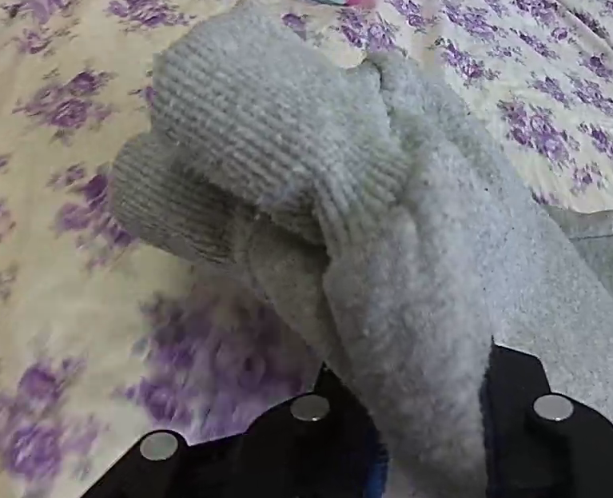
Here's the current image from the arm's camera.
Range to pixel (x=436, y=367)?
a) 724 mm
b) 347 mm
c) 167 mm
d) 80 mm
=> d
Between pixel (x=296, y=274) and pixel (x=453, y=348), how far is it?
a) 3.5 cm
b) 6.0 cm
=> a
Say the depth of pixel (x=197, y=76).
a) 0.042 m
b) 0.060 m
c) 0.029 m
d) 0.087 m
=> d
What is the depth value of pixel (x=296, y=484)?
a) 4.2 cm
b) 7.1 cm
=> b
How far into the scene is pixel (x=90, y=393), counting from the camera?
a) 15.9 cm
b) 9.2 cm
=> a
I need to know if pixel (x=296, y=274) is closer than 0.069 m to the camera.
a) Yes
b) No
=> b
